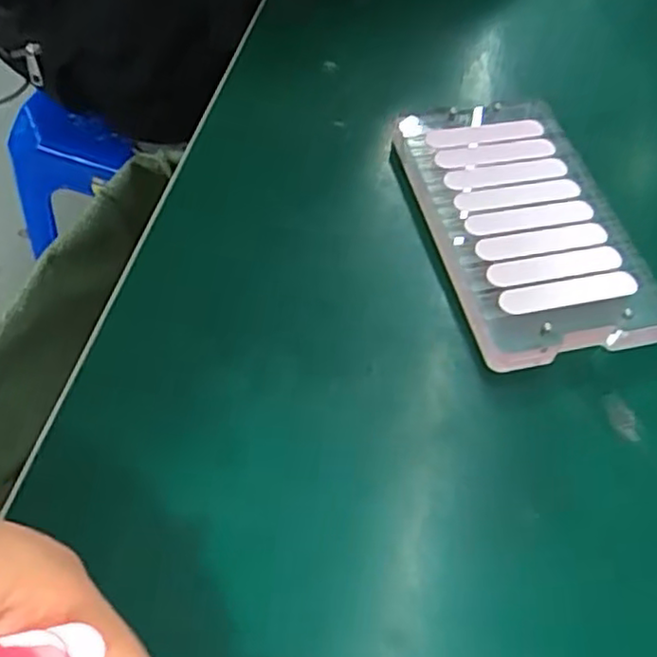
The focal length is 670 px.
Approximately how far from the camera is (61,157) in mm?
728

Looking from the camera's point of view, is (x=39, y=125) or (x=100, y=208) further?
(x=39, y=125)

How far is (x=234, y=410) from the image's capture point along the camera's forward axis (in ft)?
0.68

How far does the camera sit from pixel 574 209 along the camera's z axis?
0.837 feet

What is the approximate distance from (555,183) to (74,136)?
61.1cm

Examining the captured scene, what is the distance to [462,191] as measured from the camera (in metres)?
0.26

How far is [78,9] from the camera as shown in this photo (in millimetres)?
593

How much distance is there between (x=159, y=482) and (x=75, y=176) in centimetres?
62.3

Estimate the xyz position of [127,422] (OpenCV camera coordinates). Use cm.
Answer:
(-6.2, 2.9, 20.9)

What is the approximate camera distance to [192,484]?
19.6 cm

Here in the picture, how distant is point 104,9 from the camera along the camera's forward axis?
575 mm

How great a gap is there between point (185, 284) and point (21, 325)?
11.93 inches

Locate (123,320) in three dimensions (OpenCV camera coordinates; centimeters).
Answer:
(-6.8, -0.2, 22.6)

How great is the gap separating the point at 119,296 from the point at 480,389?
12.6cm

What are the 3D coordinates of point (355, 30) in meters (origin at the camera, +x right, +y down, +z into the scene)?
(0.018, -0.190, 0.433)

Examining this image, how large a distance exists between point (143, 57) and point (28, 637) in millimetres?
586

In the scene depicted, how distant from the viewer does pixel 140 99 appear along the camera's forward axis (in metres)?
0.67

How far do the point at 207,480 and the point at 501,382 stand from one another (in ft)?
0.34

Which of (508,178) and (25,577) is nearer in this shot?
(25,577)

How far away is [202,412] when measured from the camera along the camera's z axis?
0.21m

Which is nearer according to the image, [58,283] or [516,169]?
[516,169]

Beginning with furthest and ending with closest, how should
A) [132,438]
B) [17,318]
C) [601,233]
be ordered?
1. [17,318]
2. [601,233]
3. [132,438]

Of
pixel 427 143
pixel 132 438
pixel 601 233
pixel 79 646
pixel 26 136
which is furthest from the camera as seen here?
pixel 26 136
